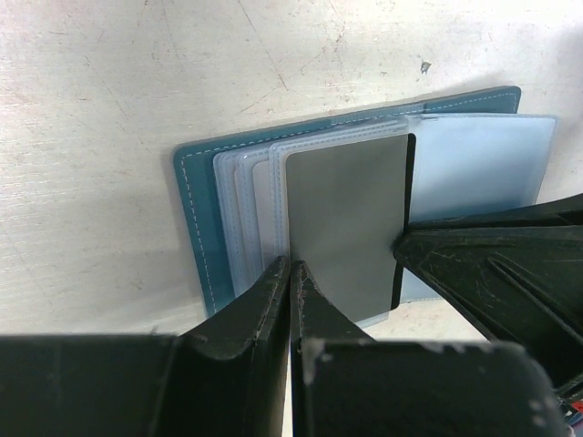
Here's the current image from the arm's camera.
Question: please estimate depth for the spot at pixel column 408, row 308
(A) 385mm (B) 221mm
Answer: B

Question: camera to the spot at pixel column 461, row 251 distance pls
(A) 248mm (B) 54mm (C) 149mm (D) 90mm
Answer: C

Question: How far from the camera would you say the spot at pixel column 199, row 157 is?
(A) 132mm (B) 59mm (C) 88mm (D) 197mm
Answer: A

Question: Between the spot at pixel column 461, row 251 and the spot at pixel column 542, row 309, how far is it?
(A) 34mm (B) 11mm (C) 6mm (D) 19mm
Answer: A

